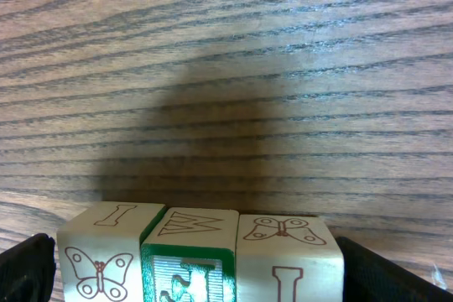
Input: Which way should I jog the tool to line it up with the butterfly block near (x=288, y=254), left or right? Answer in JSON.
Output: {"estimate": "right"}
